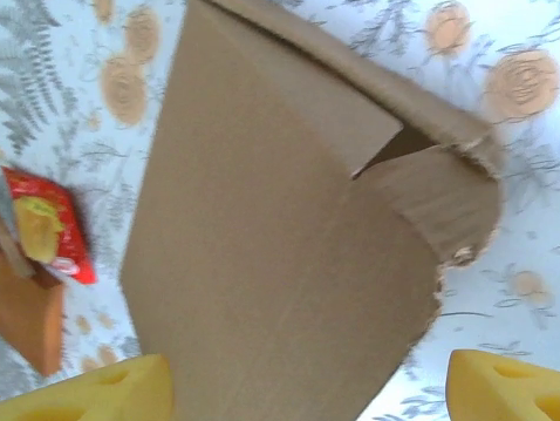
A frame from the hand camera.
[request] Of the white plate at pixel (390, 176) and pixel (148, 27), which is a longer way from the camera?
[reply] I can't tell, because I don't see any white plate.
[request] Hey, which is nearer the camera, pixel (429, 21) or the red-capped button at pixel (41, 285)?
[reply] No red-capped button in view, so I can't say.
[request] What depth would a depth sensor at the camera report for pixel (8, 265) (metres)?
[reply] 0.443 metres.
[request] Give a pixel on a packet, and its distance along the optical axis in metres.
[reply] (43, 222), 0.394 metres
